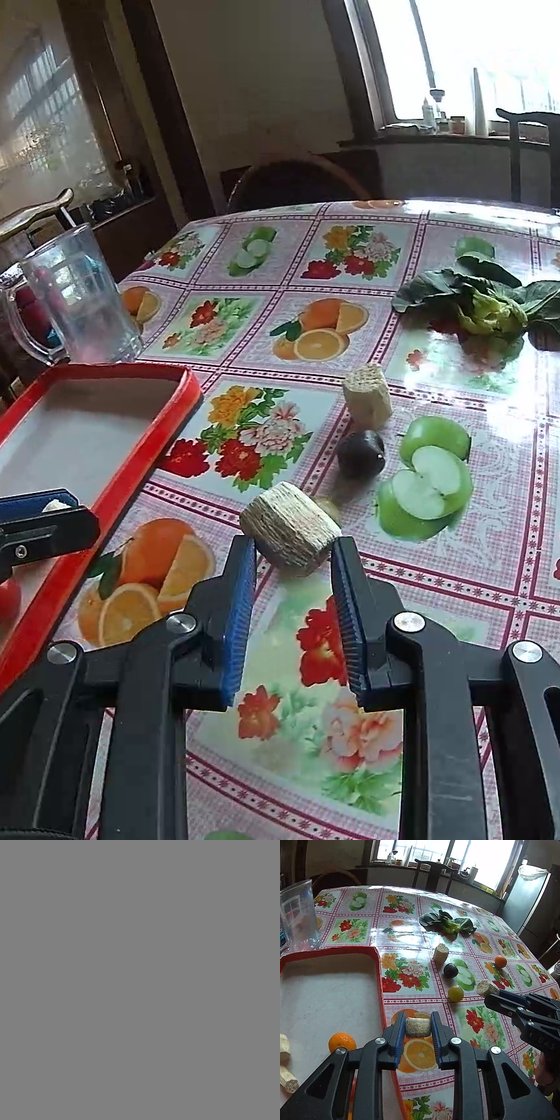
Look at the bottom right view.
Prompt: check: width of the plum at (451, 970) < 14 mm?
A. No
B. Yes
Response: A.

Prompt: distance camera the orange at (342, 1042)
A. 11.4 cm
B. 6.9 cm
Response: A.

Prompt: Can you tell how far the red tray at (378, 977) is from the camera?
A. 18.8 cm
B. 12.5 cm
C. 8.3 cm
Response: A.

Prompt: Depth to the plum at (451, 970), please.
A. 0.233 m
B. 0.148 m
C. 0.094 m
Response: A.

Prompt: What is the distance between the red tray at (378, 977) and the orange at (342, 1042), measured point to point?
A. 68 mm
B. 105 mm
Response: B.

